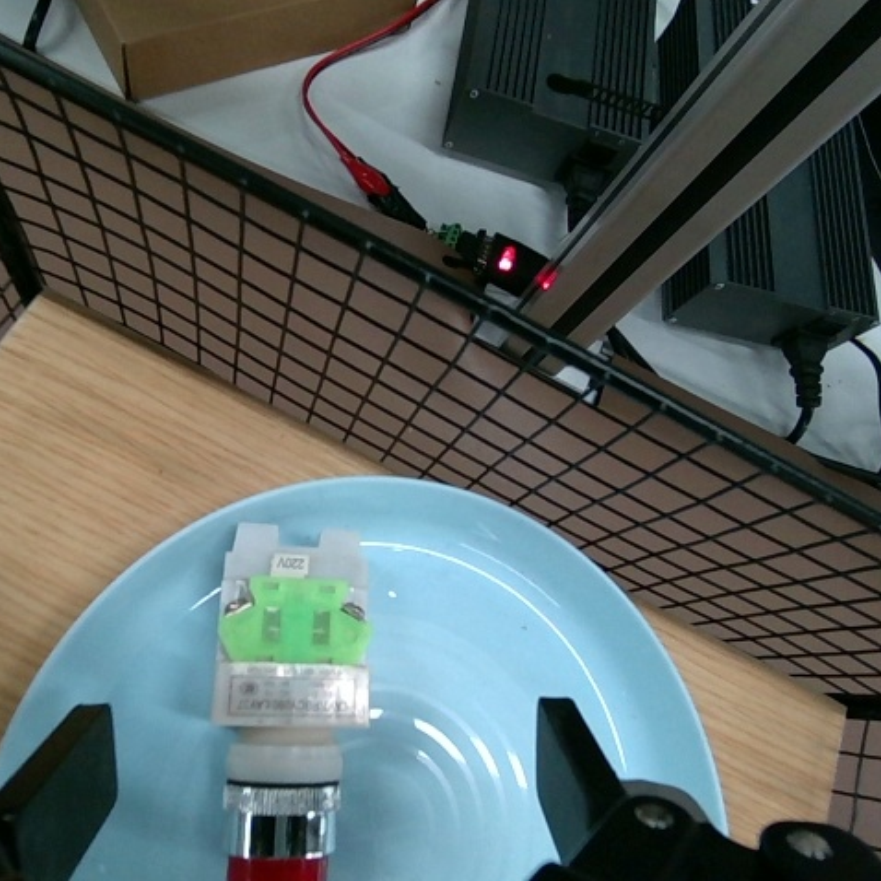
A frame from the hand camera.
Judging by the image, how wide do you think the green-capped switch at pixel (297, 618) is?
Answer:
1.9 centimeters
